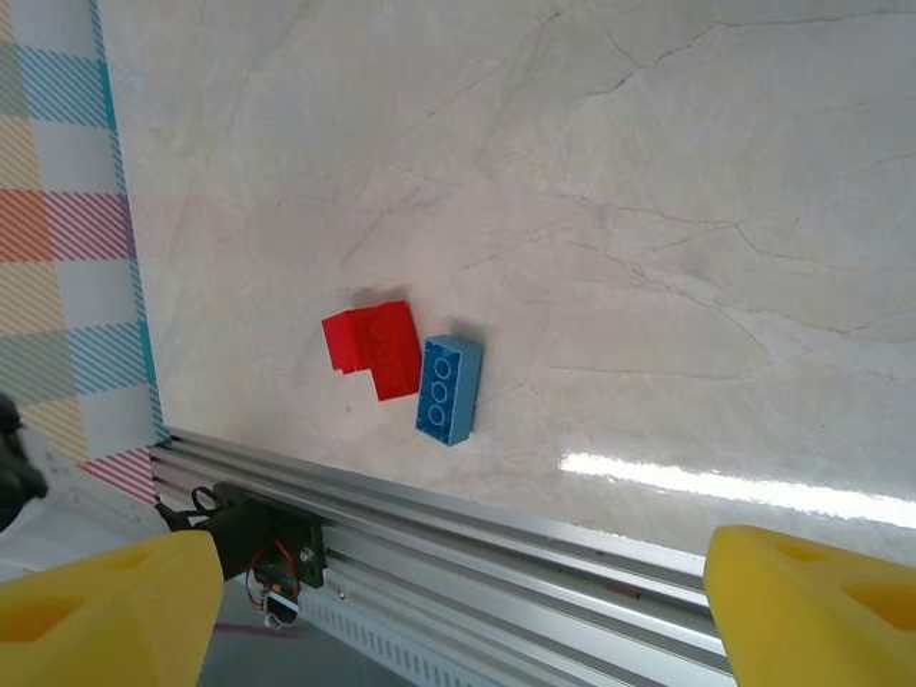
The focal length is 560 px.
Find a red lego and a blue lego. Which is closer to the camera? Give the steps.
Red lego: pixel (374, 339), depth ≈ 38.8 cm
Blue lego: pixel (452, 358), depth ≈ 34.7 cm
Comparison: 34.7 < 38.8
Answer: blue lego
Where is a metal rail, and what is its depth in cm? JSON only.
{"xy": [525, 600], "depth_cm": 36.3}
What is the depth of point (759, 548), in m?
0.079
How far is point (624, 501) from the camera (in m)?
0.304
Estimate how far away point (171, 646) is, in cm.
7.9
